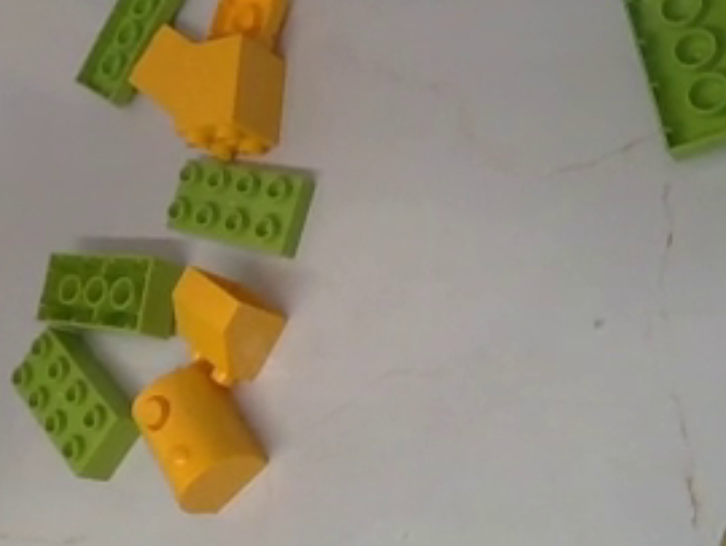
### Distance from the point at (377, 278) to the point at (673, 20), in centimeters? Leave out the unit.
13.2

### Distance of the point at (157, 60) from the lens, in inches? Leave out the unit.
18.2

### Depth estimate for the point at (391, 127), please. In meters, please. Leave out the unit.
0.408

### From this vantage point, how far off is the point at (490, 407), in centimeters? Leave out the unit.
36.2

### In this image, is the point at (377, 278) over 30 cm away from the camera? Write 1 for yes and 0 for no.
1

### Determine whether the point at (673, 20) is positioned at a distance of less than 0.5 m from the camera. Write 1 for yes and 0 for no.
1

